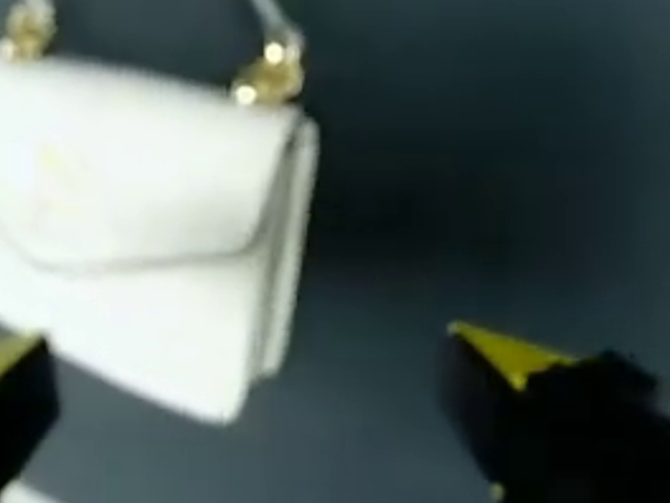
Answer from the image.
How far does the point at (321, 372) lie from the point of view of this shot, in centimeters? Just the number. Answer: 27.1
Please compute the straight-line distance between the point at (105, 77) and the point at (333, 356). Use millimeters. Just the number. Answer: 171
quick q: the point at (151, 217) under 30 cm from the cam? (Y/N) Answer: Y
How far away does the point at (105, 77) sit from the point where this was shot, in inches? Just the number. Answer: 8.4
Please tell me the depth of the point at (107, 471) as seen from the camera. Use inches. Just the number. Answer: 13.2
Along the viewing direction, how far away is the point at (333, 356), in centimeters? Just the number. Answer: 26.7
